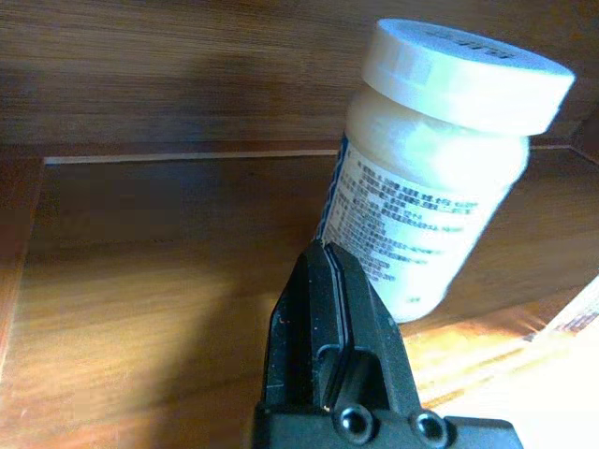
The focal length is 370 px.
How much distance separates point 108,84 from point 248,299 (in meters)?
0.130

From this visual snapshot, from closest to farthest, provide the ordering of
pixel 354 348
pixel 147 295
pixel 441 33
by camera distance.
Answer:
pixel 354 348 → pixel 441 33 → pixel 147 295

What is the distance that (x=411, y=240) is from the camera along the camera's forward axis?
10.9cm

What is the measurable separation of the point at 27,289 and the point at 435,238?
0.458 feet

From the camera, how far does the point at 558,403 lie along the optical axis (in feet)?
0.431

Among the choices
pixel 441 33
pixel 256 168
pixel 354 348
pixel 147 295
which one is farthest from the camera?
pixel 256 168

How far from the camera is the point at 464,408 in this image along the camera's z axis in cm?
11.5

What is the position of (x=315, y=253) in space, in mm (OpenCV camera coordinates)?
(4, 6, 92)

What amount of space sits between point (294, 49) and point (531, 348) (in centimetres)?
18.4

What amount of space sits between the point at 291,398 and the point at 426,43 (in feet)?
0.282

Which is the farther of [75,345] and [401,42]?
[75,345]

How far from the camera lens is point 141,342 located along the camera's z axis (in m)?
0.122

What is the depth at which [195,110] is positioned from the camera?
0.205 metres

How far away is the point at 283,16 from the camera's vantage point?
189mm

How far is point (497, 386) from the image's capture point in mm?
126

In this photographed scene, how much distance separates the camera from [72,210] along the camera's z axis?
16.7 cm

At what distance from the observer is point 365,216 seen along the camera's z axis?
0.368 ft

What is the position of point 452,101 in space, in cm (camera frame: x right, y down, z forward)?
(3.6, -3.0, 8.6)

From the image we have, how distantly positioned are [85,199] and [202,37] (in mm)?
97

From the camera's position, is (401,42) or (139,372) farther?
(139,372)

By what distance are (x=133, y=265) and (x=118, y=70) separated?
99mm

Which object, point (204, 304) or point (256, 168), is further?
point (256, 168)

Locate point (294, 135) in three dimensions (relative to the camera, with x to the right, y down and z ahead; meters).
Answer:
(-0.002, -0.059, 0.237)
